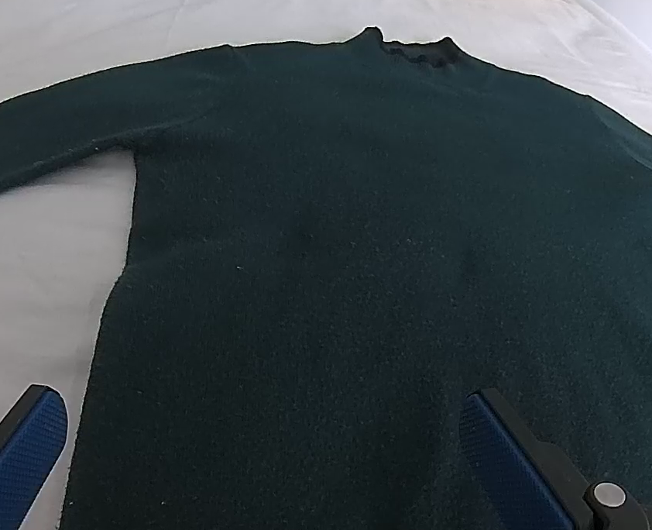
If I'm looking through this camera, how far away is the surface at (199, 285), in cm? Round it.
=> Looks like 26 cm.
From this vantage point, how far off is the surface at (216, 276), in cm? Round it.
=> Around 26 cm.
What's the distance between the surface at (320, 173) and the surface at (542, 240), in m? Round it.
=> Best guess: 0.17 m.
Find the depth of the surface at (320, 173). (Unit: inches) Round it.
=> 13 in or so.
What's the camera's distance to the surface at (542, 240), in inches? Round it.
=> Roughly 13 in from the viewpoint.
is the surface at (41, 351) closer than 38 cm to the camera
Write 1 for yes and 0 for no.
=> 1
